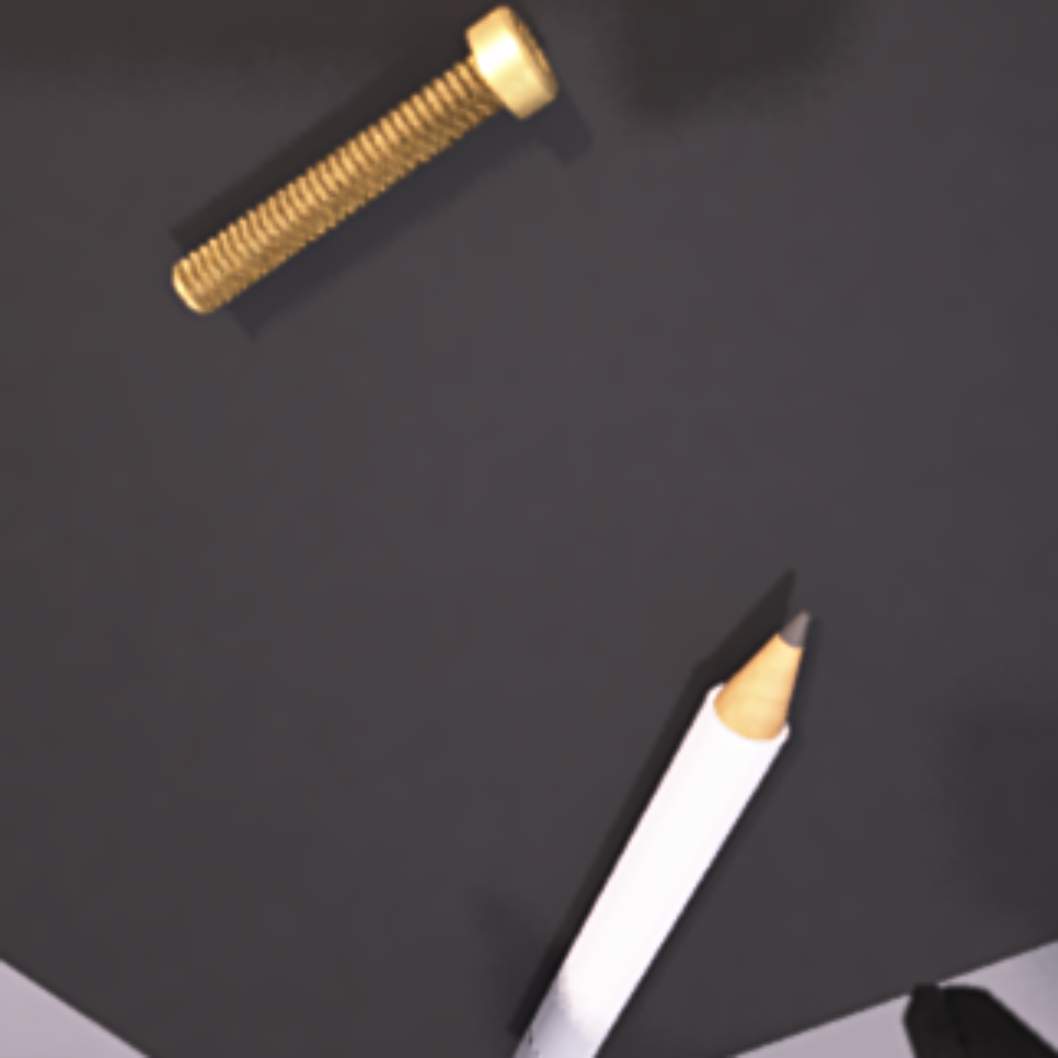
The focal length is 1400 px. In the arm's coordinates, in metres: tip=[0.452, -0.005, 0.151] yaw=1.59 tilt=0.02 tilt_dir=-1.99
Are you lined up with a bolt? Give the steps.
Bolt: pixel (376, 159)
Going straight down, the gripper lands at: (393, 398)
Error right in the picture ≈ -0.002 m
Error up in the picture ≈ 0.041 m
Picture right, in the arm's axes = (cos(yaw), sin(yaw)) = (cos(1.59), sin(1.59)) = (-0.019, 1.000)
Picture up, in the arm's axes = (-sin(yaw), cos(yaw)) = (-1.000, -0.019)
Move = error right × picture right + error up × picture up = -0.002 × (-0.019, 1.000) + 0.041 × (-1.000, -0.019) = (-0.041, -0.003) m
New position = tip + move = (0.452, -0.005) + (-0.041, -0.003) = (0.411, -0.008) m
Length of the move = √((-0.041)² + (-0.003)²) = 0.041 m
Lined up (within 0.02 m)? 0.041 ≥ 0.02, so no
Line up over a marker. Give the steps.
Marker: pixel (662, 862)
Going straight down, the gripper lands at: (393, 398)
Error right in the picture ≈ 0.049 m
Error up in the picture ≈ -0.090 m
Picture right, in the arm's axes = (cos(yaw), sin(yaw)) = (cos(1.59), sin(1.59)) = (-0.019, 1.000)
Picture up, in the arm's axes = (-sin(yaw), cos(yaw)) = (-1.000, -0.019)
Move = error right × picture right + error up × picture up = 0.049 × (-0.019, 1.000) + (-0.090) × (-1.000, -0.019) = (0.089, 0.051) m
New position = tip + move = (0.452, -0.005) + (0.089, 0.051) = (0.541, 0.046) m
Length of the move = √(0.089² + 0.051²) = 0.103 m
Lined up before the move (within 0.02 m)? 0.103 ≥ 0.02, so no
